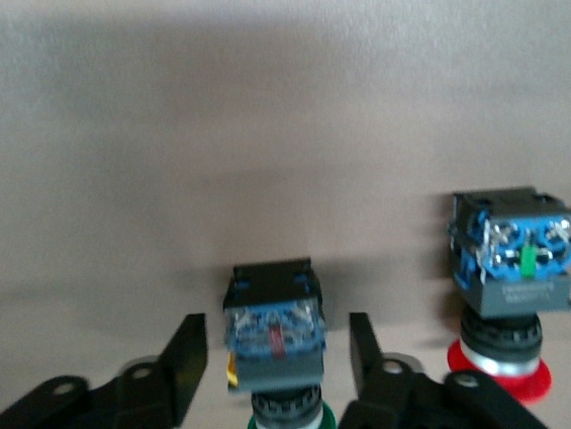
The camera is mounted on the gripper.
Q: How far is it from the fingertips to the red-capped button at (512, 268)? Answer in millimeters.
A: 94 mm.
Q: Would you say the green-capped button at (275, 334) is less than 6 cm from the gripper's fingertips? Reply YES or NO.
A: YES.
